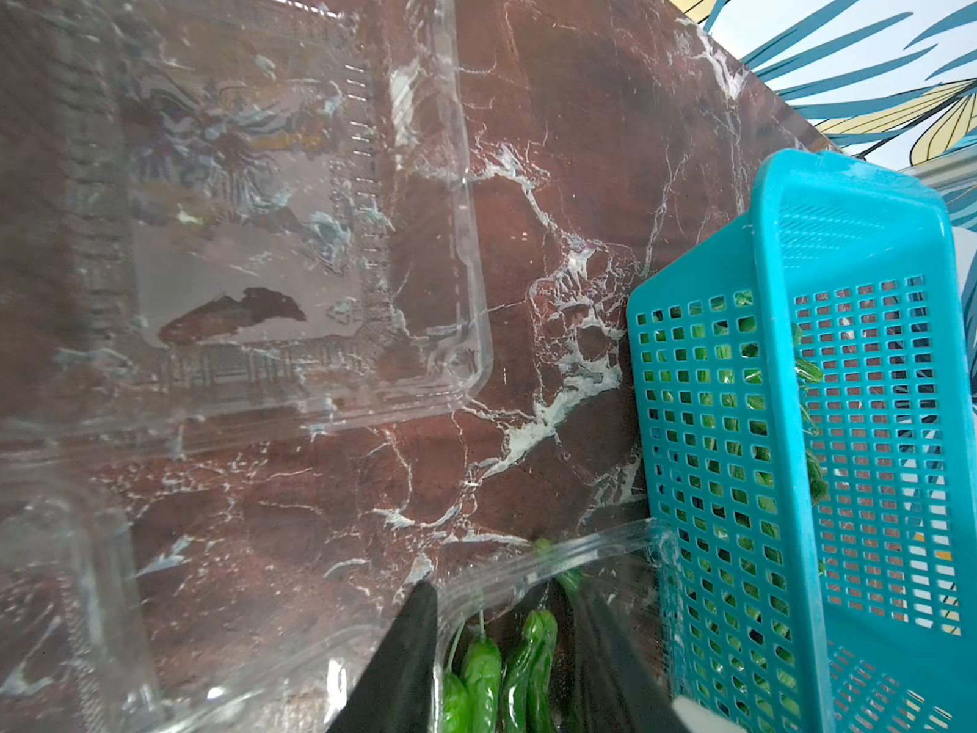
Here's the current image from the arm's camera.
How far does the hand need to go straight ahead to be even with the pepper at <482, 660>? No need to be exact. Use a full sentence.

For the fingertips to be even with the pepper at <482, 660>, the arm must advance 5cm.

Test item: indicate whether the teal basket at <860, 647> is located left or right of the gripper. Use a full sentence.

To reach the teal basket at <860, 647>, the hand has to go right.

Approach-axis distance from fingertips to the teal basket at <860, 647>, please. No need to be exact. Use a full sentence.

Measured along the approach axis, the fingertips are short of the teal basket at <860, 647> by 13cm.

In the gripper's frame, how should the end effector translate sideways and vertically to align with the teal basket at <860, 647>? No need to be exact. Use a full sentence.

To center the teal basket at <860, 647> on the tool axis, the gripper moves 28cm to the right and 24cm down.

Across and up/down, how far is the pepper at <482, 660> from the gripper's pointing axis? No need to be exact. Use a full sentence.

Aligning the claw with the pepper at <482, 660> in the gripper frame takes 1cm to the left and 11cm down.

